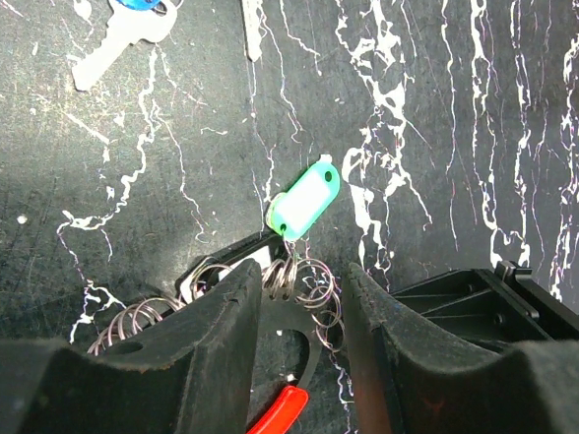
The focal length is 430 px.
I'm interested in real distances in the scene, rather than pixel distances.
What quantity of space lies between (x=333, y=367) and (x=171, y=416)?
209mm

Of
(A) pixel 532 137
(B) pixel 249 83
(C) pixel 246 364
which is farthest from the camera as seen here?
(A) pixel 532 137

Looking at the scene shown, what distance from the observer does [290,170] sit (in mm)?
220

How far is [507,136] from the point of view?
1.105ft

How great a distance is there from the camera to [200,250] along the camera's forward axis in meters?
0.197

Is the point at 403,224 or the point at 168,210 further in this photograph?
the point at 403,224

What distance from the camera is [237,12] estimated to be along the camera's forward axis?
19.7cm

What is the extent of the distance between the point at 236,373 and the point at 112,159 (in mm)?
110

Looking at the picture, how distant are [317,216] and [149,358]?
16.9 cm

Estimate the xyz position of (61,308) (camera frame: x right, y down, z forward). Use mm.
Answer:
(-88, 35, 166)

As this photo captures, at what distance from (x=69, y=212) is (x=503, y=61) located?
0.321 meters

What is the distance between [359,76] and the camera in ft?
0.793

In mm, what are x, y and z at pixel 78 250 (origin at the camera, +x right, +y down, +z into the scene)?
(-82, 13, 168)

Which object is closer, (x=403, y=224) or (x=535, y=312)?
(x=535, y=312)

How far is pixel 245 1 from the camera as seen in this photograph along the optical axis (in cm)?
19.8

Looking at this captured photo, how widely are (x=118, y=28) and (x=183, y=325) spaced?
0.133 metres

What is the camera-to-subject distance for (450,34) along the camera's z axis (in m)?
0.285

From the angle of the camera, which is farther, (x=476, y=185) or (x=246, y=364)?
(x=476, y=185)

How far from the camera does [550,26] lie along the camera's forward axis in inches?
14.31

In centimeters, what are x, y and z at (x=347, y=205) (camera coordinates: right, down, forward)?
(3.3, -0.7, 24.5)

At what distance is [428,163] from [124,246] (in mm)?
199

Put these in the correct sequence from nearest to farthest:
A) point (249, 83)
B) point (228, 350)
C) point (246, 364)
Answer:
point (228, 350)
point (246, 364)
point (249, 83)

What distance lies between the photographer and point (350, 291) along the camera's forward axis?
0.117 meters
